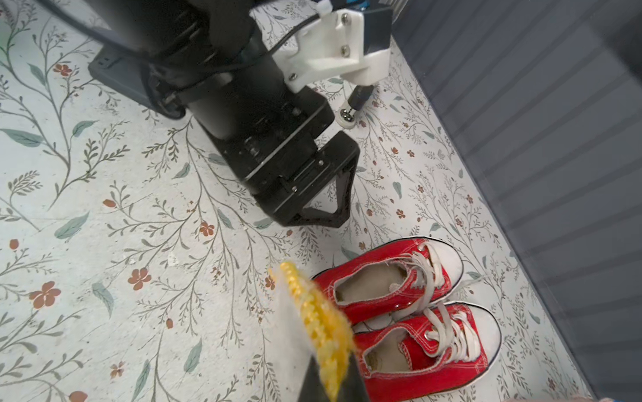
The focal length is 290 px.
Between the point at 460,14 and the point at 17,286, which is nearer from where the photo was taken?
the point at 17,286

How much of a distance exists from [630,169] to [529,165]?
14.1 cm

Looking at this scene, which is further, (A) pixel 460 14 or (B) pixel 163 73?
(A) pixel 460 14

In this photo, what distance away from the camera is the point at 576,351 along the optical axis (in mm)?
508

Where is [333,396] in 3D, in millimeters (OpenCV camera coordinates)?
(3, 46, 73)

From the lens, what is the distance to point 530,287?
512 mm

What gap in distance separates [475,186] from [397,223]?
0.849 ft

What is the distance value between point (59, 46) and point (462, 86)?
691 millimetres

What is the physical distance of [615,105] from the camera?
17.04 inches

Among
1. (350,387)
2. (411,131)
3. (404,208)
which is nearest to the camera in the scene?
(350,387)

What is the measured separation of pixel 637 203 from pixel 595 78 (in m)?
0.196

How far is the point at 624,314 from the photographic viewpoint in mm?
448

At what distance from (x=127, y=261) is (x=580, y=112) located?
67.7cm

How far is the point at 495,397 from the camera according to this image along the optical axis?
373 mm

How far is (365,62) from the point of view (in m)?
0.198

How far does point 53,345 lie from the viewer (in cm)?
23.5

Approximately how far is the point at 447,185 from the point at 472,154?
0.150 meters

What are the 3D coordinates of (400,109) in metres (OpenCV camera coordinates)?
(0.168, -0.180, 0.603)

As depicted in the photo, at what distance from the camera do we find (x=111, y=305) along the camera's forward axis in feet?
0.852

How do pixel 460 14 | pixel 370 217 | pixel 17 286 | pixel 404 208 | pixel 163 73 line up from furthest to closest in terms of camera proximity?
pixel 460 14 → pixel 404 208 → pixel 370 217 → pixel 17 286 → pixel 163 73

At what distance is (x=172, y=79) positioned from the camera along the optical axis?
0.501 feet

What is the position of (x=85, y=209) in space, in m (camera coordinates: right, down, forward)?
(-0.221, 0.007, 0.286)

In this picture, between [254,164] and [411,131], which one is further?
[411,131]
